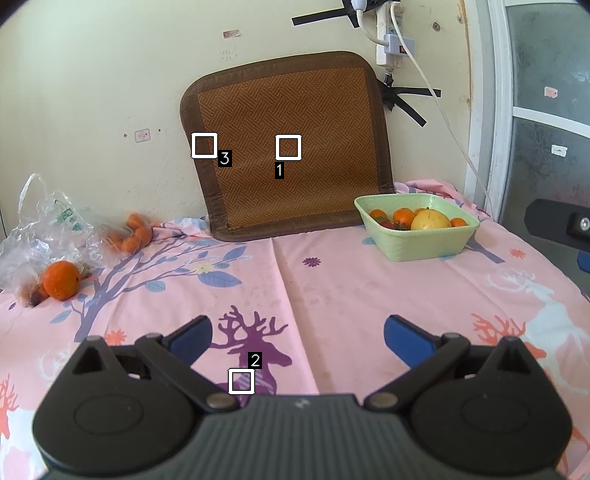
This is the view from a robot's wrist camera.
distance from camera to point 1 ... 0.50 metres.
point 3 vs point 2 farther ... Point 3.
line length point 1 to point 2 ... 0.43 metres.
